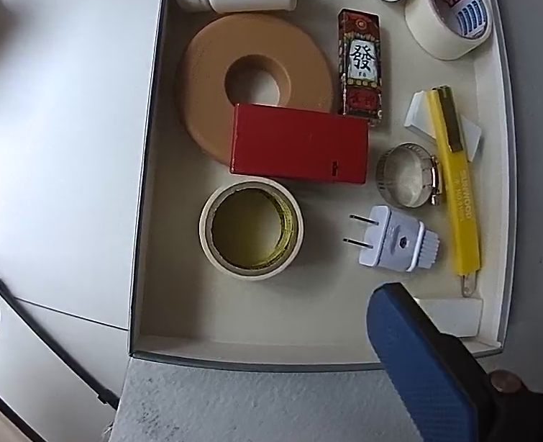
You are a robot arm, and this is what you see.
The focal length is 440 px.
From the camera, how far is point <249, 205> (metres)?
That's 0.222 metres.
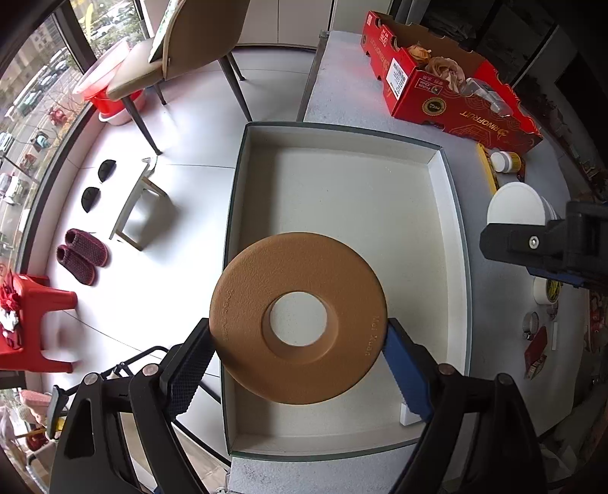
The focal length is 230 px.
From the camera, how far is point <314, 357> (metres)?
That's 0.098 metres.
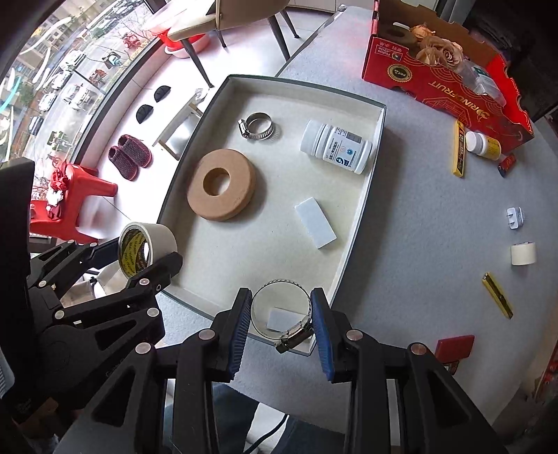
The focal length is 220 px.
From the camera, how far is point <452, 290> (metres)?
That's 0.198 metres.
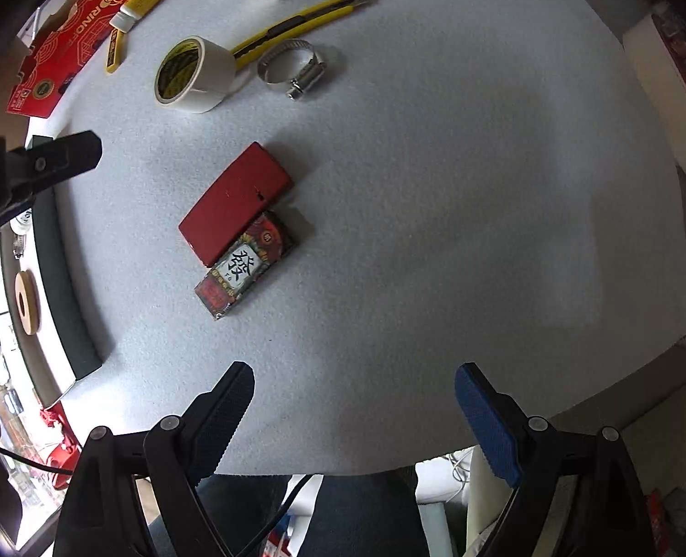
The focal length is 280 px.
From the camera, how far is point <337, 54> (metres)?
That's 0.135 metres.
